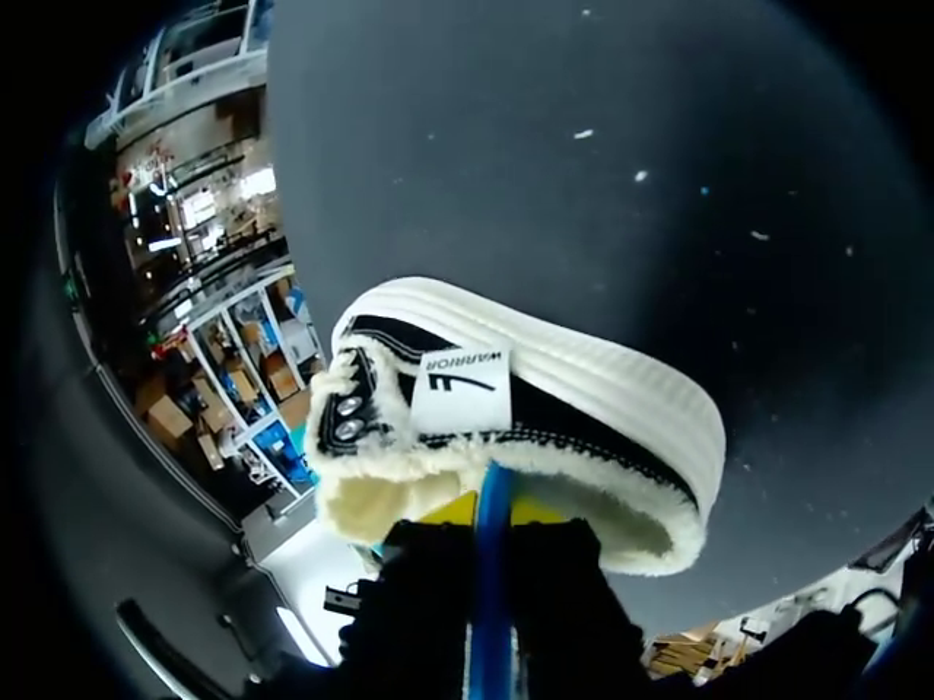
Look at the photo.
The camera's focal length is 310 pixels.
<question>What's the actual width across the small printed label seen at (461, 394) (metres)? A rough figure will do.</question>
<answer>0.04 metres</answer>
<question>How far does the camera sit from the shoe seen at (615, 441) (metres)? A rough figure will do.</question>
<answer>0.08 metres</answer>
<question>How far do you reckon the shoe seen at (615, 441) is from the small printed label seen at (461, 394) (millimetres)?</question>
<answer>54 millimetres</answer>
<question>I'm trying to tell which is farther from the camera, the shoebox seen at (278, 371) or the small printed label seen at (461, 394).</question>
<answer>The shoebox</answer>
